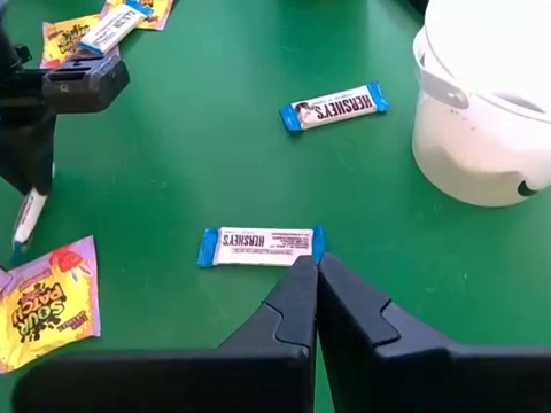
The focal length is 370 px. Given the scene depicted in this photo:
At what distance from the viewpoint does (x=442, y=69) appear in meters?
0.206

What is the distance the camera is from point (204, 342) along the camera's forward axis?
0.827ft

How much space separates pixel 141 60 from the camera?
1.293 feet

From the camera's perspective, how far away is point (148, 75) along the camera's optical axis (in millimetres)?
382

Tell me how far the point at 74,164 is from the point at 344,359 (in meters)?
0.331

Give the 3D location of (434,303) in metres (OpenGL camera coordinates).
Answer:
(0.109, -0.067, -0.253)

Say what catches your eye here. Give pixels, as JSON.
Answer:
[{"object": "white bucket", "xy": [519, 102]}]

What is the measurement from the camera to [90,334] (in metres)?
0.252

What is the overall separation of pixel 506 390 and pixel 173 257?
26.8 centimetres

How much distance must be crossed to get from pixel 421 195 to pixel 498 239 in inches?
2.49

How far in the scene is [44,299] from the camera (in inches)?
10.37

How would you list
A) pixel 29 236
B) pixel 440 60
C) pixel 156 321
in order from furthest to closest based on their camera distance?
1. pixel 29 236
2. pixel 156 321
3. pixel 440 60

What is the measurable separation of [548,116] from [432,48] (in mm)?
71

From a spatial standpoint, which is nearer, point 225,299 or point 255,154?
point 225,299

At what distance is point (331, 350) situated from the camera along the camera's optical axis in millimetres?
84

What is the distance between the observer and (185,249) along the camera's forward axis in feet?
0.937

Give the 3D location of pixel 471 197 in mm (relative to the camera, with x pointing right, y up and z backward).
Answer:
(149, 7, -279)

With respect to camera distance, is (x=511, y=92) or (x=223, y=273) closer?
(x=223, y=273)
